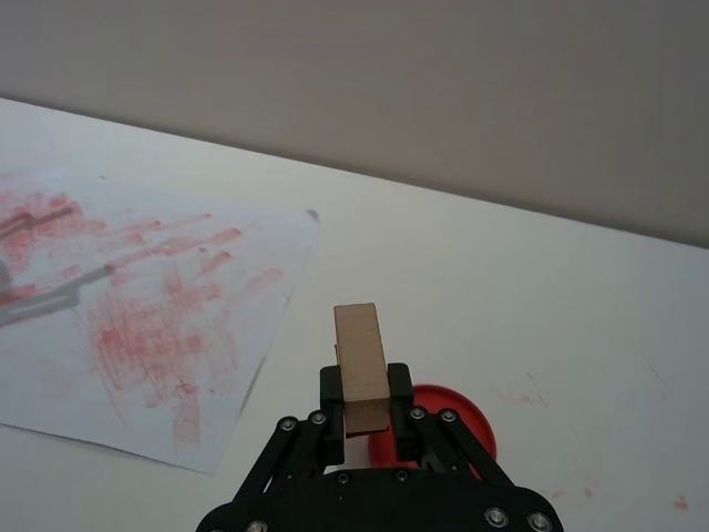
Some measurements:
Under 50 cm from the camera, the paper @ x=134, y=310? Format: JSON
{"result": true}
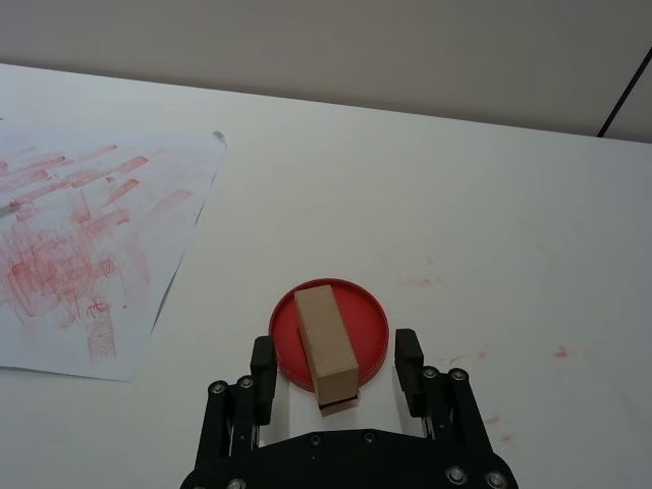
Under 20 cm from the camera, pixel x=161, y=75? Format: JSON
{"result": false}
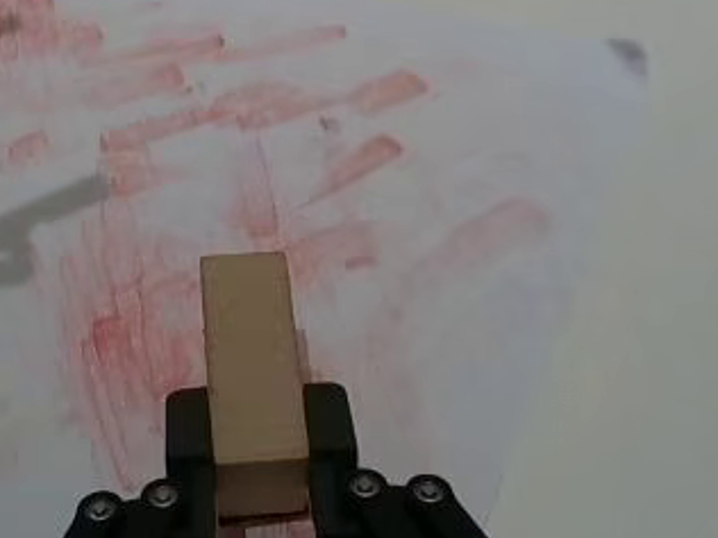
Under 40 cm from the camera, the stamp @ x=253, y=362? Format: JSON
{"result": true}
